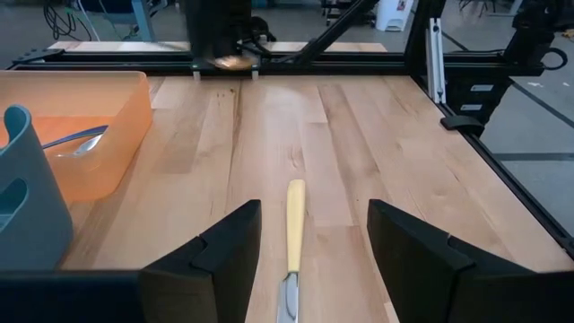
You point straight at the knife at (x=288, y=305) after moving 11 millimeters to the left and 129 millimeters down.
In the pointing direction, the distance still to close between the jaws and the knife at (x=288, y=305) is 82 millimeters.
